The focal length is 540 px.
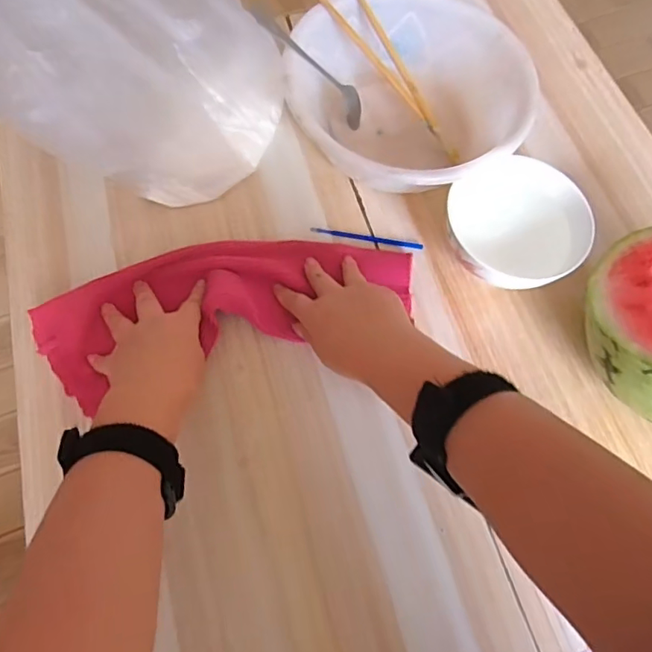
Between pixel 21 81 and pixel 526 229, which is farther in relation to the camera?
pixel 526 229

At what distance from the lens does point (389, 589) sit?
0.423 m

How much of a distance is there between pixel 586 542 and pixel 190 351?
0.279 metres

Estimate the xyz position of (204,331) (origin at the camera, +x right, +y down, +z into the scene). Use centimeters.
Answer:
(-10.2, 0.4, 44.6)

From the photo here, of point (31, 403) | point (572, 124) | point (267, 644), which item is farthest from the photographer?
point (572, 124)

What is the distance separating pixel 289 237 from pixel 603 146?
0.368m

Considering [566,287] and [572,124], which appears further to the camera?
[572,124]

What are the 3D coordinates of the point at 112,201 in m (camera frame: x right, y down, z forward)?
(-0.214, -0.125, 0.521)

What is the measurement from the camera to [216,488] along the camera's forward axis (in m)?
0.441

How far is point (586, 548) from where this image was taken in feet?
0.865

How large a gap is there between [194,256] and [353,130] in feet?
0.739

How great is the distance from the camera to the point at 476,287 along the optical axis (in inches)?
20.49

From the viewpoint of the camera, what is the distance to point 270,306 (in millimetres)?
477

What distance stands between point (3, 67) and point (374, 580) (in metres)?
0.458

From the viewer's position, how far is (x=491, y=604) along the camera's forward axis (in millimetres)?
424

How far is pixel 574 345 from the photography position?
50.6 cm

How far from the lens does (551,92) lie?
625 millimetres

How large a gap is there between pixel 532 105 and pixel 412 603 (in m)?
0.442

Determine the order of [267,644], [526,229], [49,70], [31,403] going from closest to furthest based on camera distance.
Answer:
[49,70], [267,644], [31,403], [526,229]

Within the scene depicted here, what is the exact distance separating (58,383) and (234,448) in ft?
0.529

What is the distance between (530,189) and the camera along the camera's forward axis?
0.492 meters

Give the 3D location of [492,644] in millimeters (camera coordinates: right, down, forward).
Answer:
(120, 229, 414)
